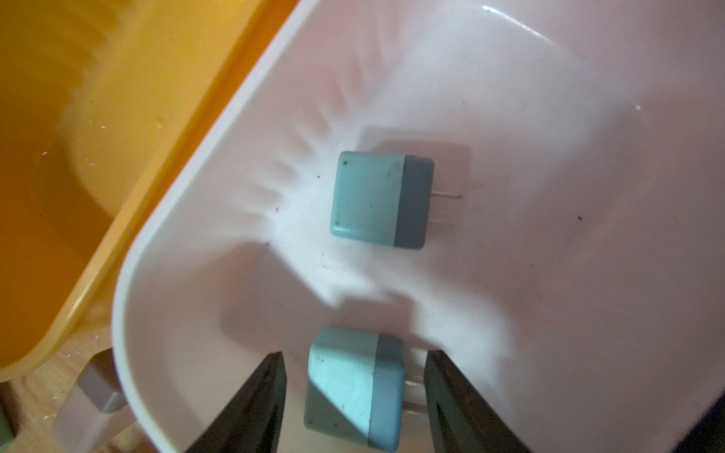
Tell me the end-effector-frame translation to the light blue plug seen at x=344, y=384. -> 0.5 cm to the left, 2.7 cm down, 1.1 cm forward.
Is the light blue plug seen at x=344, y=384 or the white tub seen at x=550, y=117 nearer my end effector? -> The light blue plug.
